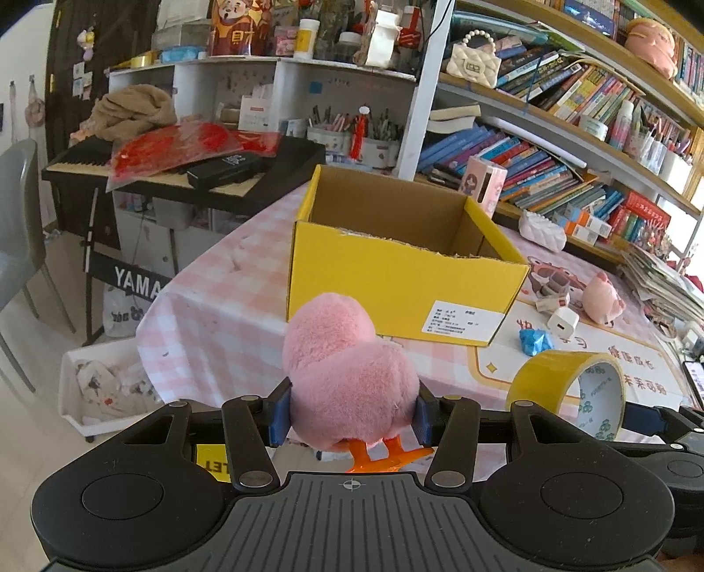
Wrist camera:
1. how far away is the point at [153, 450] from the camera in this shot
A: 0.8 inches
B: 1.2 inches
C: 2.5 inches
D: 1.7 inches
C: 2.5 inches
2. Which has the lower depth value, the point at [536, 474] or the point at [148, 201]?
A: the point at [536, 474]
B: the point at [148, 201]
A: the point at [536, 474]
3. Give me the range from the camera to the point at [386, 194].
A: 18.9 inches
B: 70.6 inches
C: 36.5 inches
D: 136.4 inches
A: 18.9 inches
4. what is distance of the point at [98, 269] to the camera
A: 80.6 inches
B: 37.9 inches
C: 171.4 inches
B: 37.9 inches
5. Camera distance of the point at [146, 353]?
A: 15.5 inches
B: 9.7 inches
A: 15.5 inches
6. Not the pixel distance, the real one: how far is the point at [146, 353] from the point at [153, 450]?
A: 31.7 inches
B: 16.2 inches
B: 16.2 inches
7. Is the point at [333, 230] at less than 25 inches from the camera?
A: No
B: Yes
B: Yes
